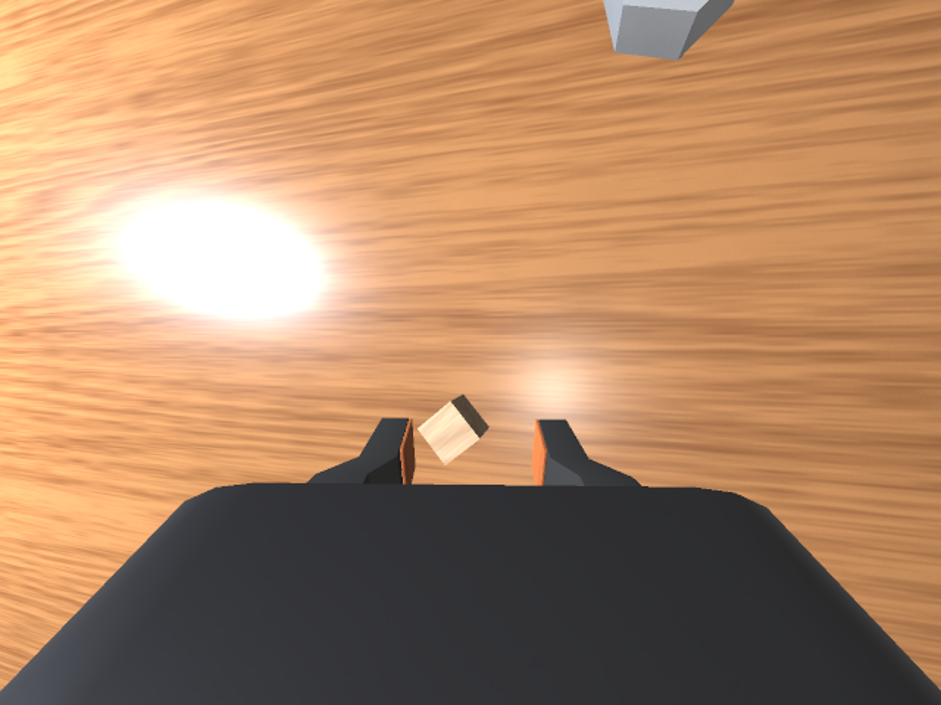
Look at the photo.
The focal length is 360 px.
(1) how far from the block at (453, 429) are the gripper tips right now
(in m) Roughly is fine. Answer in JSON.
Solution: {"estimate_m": 0.01}
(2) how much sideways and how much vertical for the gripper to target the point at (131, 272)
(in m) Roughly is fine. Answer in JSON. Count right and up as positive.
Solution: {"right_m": -0.19, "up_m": 0.05}
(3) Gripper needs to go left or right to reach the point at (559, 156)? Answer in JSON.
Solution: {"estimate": "right"}
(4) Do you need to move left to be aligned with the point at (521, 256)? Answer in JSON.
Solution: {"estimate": false}
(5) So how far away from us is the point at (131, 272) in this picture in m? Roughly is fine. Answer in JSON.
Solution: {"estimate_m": 0.20}
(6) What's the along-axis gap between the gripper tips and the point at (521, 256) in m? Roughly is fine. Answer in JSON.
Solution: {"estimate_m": 0.04}
